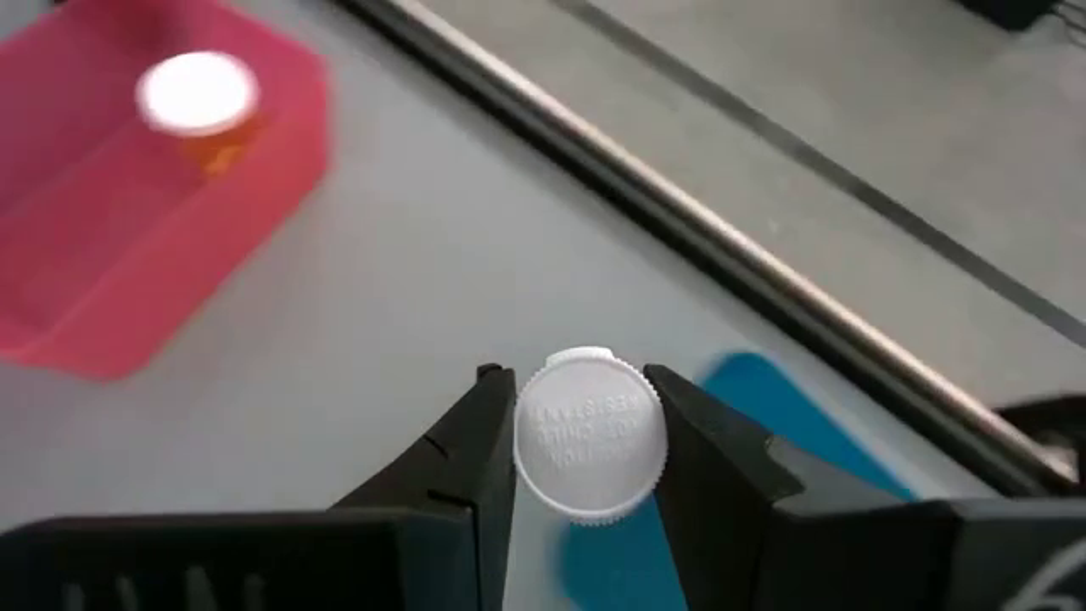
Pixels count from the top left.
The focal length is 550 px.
Query: Does the white cap @ <589, 433> surpass 50 mm in width?
Result: no
Query: Roughly how far is the white cap @ <589, 433> from the pink bin @ <129, 231> in the actual scene? Use a full sentence.
Result: distance from the white cap @ <589, 433> to the pink bin @ <129, 231> is roughly 303 mm
Query: Distance of the white cap @ <589, 433> from the lens? Use a full sentence.
Result: Looking through the camera, the white cap @ <589, 433> is about 88 mm away.
Query: Find the depth of the pink bin. Use a full sentence.
Result: The camera is separated from the pink bin by 284 mm.
